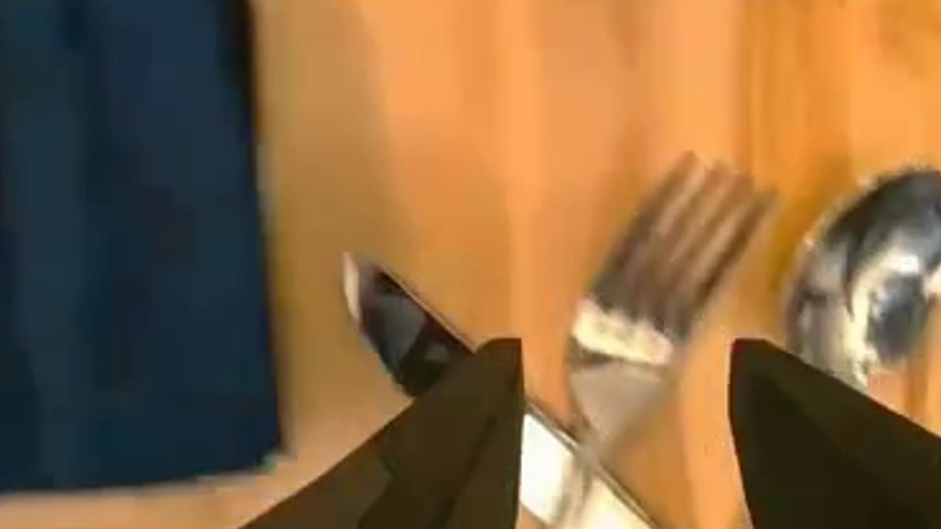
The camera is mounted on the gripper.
Counting only the direction the gripper points, the dark navy napkin near (1, 324) is ahead of the jaw tips by 0.06 m.
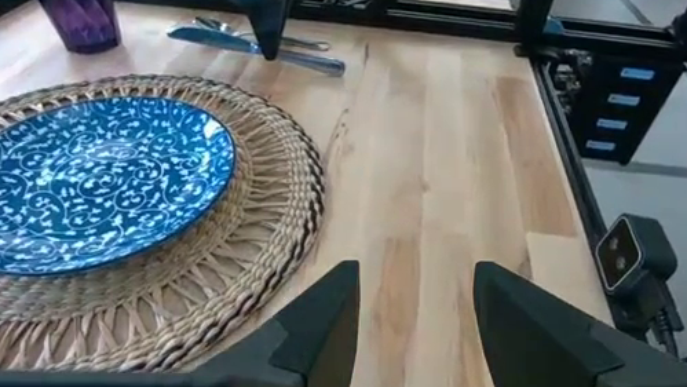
Counting only the direction the gripper points, the blue speckled plate near (91, 181) is ahead of the jaw tips by 0.26 m.
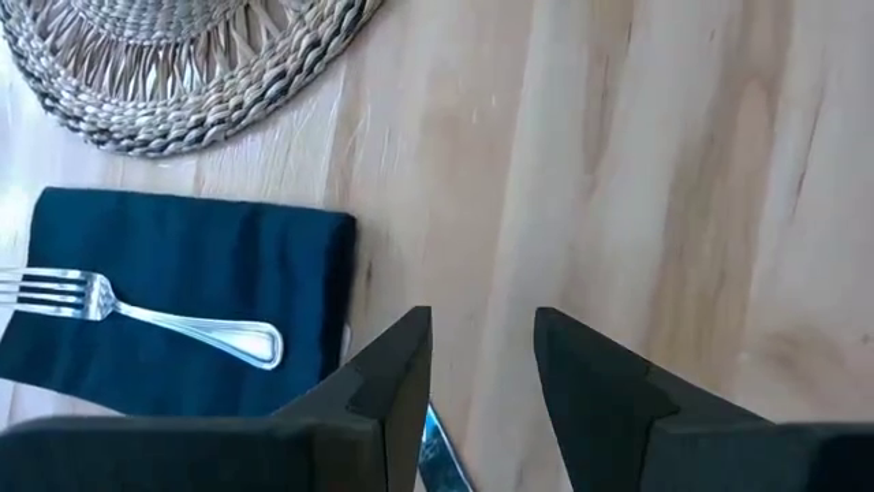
Counting only the direction the gripper points, the silver fork near (77, 291) is ahead of the jaw tips by 0.14 m.
